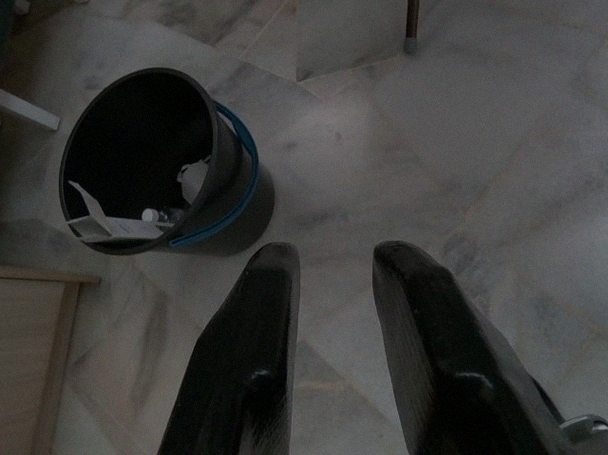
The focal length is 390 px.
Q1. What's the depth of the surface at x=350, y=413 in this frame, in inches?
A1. 26.9 in

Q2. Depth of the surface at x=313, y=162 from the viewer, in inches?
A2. 31.9 in

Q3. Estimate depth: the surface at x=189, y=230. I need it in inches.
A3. 21.5 in

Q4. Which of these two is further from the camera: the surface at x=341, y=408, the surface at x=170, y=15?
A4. The surface at x=170, y=15

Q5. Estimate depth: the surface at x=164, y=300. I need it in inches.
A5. 33.9 in

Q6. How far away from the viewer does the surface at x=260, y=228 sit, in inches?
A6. 30.7 in

